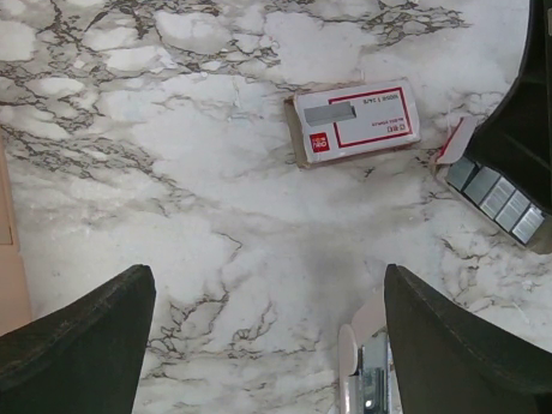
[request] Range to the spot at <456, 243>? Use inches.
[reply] The depth is 11.9 inches.
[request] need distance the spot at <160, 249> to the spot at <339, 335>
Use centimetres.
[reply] Around 10.7 centimetres, point to point.
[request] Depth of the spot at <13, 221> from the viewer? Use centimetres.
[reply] About 25.3 centimetres from the camera.
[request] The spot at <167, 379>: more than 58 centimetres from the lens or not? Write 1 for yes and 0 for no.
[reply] 0
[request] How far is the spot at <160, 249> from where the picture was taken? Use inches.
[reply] 10.6 inches.
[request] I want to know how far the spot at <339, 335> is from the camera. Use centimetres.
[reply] Estimated at 28.4 centimetres.
